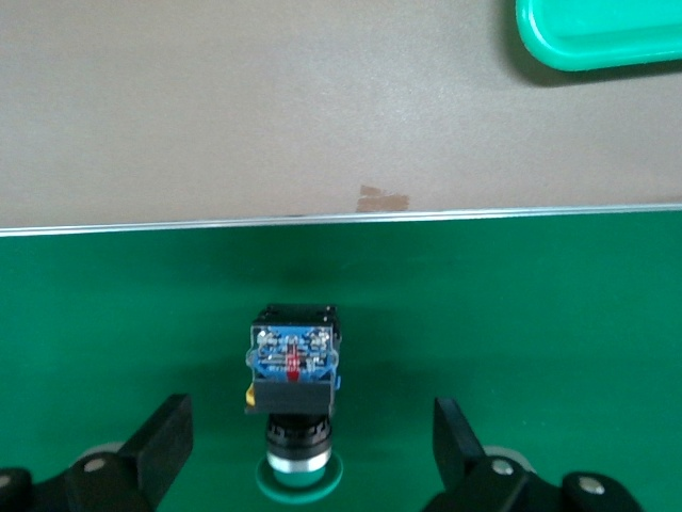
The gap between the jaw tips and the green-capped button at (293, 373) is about 0.029 meters.
